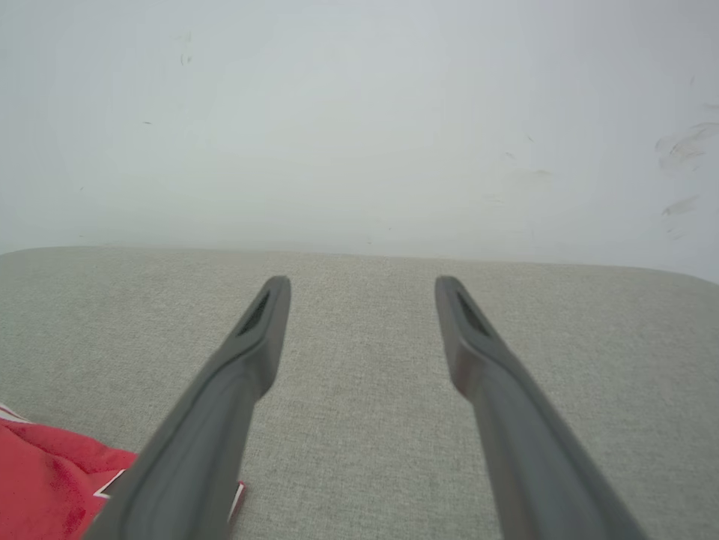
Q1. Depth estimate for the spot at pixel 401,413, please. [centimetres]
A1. I'd say 27.0 cm.

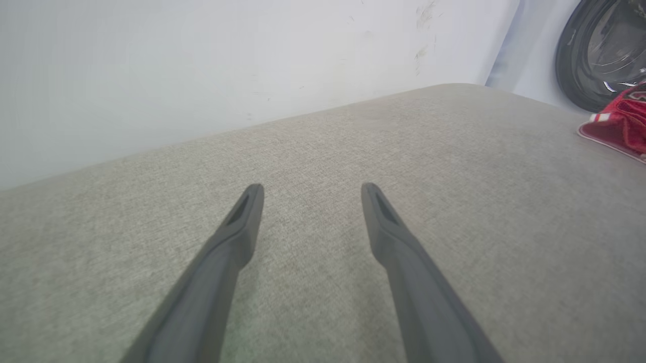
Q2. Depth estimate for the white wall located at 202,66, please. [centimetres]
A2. I'd say 36.5 cm.

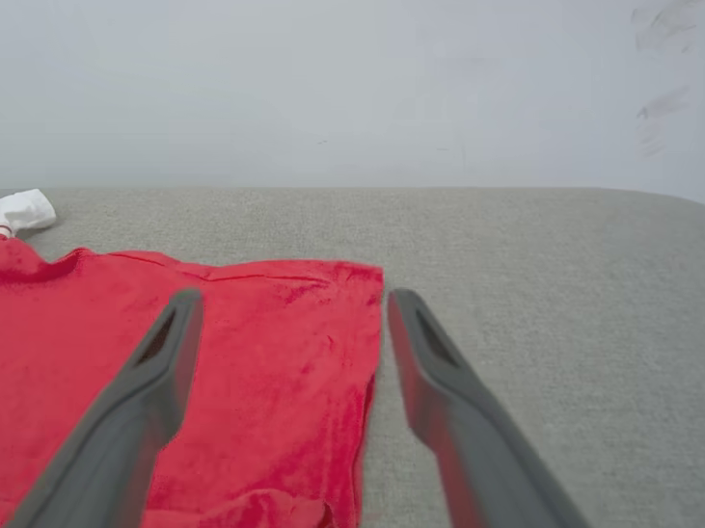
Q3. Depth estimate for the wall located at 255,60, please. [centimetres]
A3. I'd say 51.0 cm.

